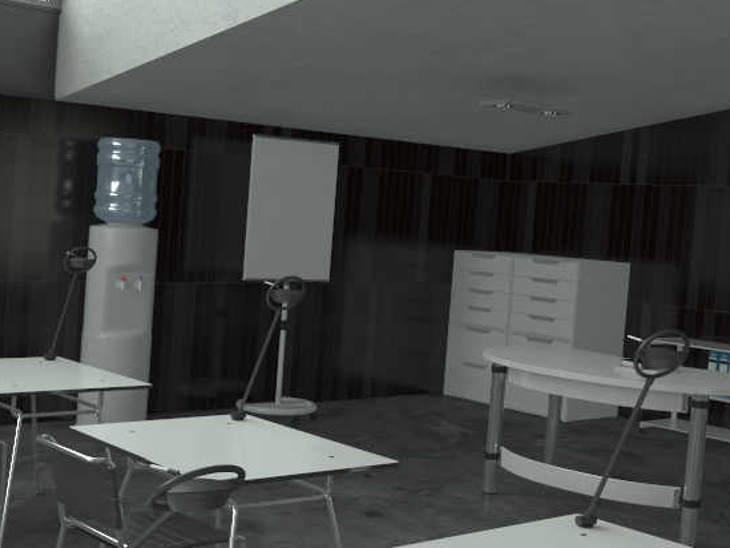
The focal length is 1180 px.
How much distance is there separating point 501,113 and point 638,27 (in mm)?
2159

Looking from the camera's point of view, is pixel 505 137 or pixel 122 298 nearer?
pixel 122 298

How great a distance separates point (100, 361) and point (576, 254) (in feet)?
12.9

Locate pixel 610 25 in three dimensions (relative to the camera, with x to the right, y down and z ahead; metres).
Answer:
(1.25, -1.26, 5.93)

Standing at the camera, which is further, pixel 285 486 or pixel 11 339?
pixel 11 339

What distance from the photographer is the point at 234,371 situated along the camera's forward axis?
8.22 m

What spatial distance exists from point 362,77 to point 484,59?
76 cm

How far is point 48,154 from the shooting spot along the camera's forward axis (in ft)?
23.6

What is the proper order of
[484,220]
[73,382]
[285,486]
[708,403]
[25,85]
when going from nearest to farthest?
[73,382] < [708,403] < [285,486] < [25,85] < [484,220]

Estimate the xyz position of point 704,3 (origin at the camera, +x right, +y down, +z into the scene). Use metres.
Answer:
(1.62, -1.29, 5.59)

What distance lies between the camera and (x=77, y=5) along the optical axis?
7.00 metres

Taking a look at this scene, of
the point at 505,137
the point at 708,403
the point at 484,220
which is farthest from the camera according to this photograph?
the point at 484,220

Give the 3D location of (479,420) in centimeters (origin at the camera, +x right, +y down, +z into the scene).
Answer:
(81, 104, 835)

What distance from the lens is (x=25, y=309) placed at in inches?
283

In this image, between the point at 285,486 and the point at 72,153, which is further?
the point at 72,153

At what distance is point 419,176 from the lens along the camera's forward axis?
915 centimetres

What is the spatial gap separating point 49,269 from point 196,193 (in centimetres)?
113

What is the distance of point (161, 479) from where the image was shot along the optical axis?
6.06 m

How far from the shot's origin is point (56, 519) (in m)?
5.21

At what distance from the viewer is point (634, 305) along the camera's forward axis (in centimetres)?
877

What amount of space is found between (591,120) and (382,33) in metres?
2.93

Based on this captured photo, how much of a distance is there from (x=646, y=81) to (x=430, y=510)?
311cm

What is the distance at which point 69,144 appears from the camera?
7.27 metres
